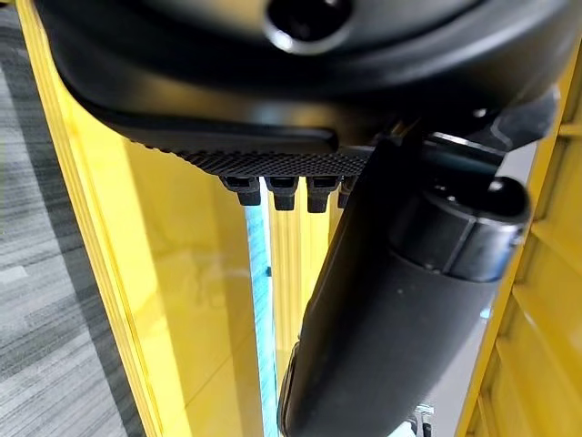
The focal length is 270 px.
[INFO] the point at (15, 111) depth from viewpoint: 19 inches.
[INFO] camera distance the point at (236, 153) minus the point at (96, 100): 1 inch.
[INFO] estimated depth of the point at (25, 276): 21 inches.
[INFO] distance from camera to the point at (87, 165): 17 inches.
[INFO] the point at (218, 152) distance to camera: 3 inches.
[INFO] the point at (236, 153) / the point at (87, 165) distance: 19 inches.
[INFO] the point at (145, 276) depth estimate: 22 inches.
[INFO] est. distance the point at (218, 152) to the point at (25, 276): 28 inches.
